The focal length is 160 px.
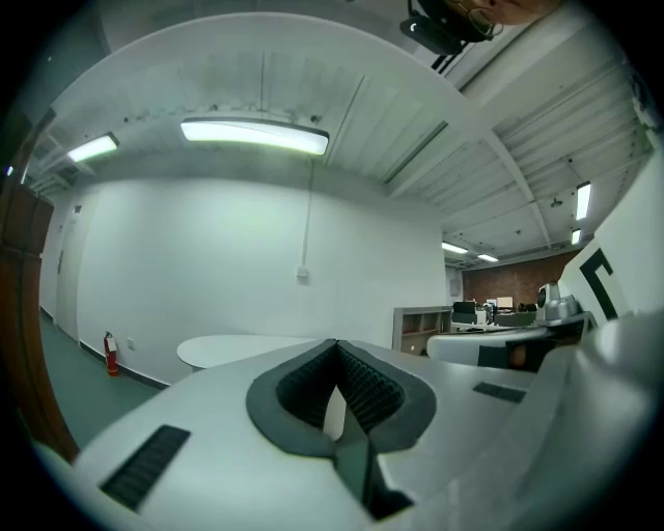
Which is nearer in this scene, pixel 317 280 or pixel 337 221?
pixel 317 280

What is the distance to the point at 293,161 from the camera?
1.43 m

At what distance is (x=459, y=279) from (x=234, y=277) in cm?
665.8

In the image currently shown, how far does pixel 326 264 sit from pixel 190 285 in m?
1.16

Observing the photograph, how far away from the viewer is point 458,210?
2.12 metres

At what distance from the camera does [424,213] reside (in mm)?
1924

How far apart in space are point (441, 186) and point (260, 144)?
218.9cm

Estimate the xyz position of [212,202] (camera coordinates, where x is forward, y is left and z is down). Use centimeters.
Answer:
(112.8, 107.4, -53.7)

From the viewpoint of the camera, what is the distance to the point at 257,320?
1124mm

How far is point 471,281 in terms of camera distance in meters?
4.67

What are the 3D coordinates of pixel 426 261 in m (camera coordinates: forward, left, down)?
(1.777, -1.160, -0.017)

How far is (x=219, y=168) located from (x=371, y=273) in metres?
1.83

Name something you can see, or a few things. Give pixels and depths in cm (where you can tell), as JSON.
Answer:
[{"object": "red fire extinguisher", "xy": [110, 354]}, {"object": "white rounded table", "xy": [245, 352], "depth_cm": 78.9}]

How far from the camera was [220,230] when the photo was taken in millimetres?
1127

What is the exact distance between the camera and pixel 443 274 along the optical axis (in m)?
1.85

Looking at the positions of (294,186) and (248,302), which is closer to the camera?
(248,302)

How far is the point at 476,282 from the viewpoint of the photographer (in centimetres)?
452.4
